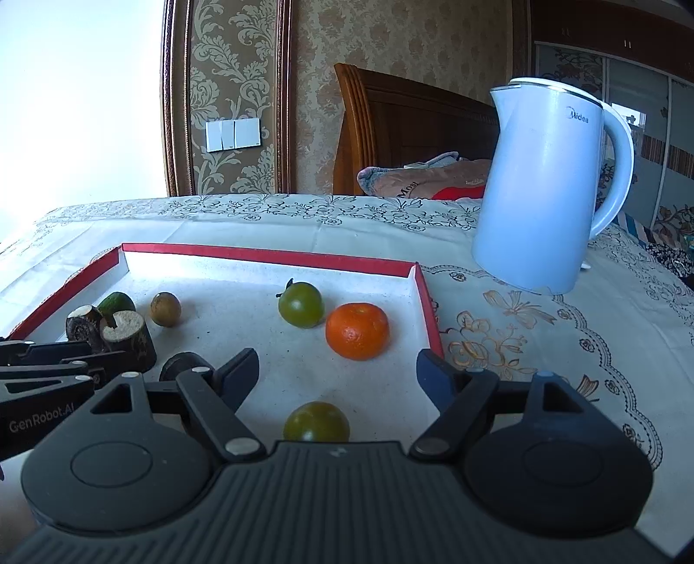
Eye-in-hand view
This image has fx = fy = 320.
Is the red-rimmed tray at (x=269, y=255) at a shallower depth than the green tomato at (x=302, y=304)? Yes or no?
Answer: no
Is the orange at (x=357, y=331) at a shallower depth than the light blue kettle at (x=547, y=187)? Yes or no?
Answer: yes
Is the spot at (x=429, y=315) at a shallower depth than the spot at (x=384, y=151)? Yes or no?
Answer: yes
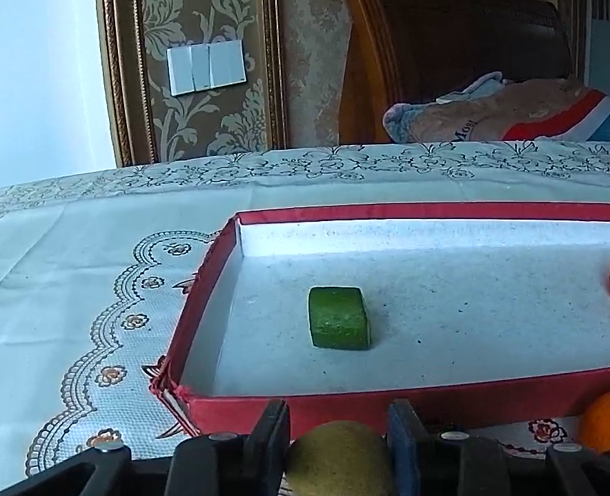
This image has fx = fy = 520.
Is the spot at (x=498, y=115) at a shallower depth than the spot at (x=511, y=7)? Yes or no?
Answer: yes
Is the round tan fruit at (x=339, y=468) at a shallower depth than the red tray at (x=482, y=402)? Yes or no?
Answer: yes
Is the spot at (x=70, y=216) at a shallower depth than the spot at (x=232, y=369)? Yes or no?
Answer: no
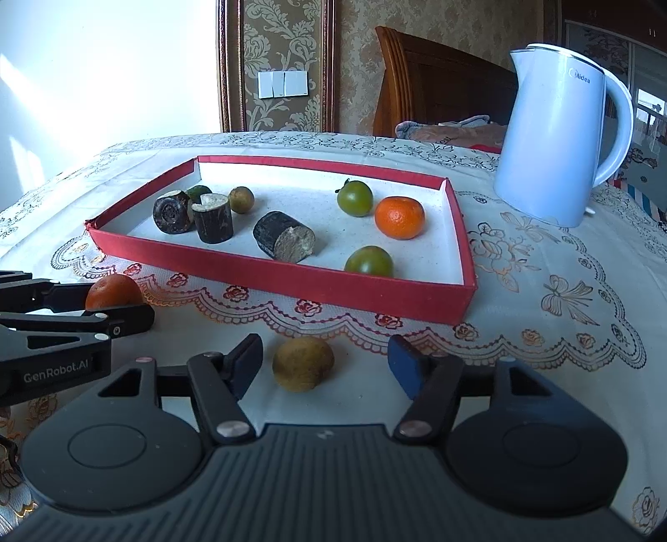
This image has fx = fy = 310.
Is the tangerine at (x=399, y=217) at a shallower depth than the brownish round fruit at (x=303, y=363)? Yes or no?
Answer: no
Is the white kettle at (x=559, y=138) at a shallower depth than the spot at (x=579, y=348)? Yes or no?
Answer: no
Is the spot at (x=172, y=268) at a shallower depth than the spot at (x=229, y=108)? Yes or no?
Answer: yes
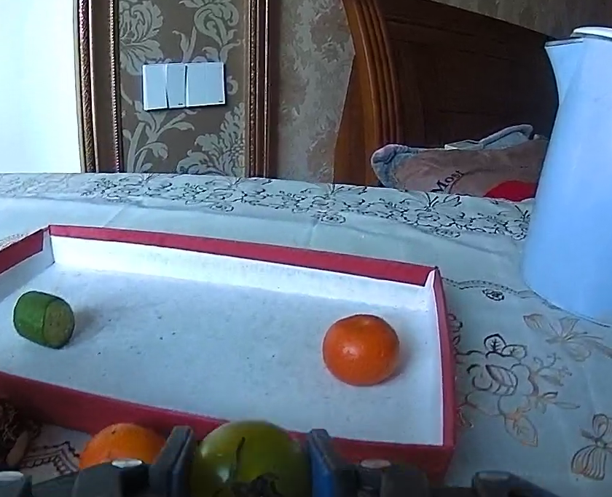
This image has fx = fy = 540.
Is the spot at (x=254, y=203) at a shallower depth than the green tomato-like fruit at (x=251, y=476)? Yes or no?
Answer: no
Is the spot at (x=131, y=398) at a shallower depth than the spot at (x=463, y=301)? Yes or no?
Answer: yes
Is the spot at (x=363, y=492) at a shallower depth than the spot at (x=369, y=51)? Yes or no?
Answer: yes
